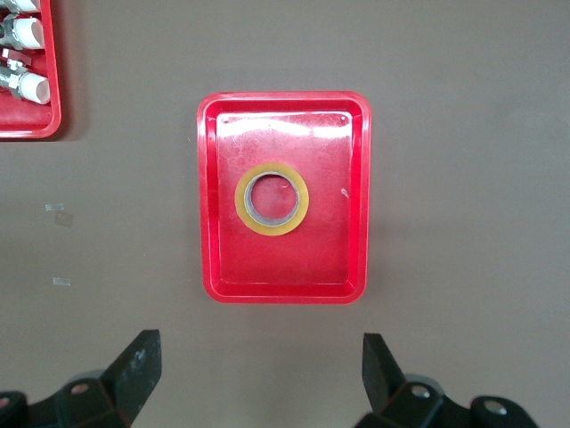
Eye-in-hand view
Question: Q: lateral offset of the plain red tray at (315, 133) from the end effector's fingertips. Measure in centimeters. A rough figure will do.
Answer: Close to 6cm right.

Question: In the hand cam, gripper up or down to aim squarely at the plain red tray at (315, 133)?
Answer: Up.

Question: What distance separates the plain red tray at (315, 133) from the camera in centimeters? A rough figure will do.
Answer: About 55cm from the camera.

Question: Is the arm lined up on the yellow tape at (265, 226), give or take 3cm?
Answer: yes

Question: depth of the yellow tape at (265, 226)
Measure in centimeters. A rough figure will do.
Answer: 53cm from the camera.

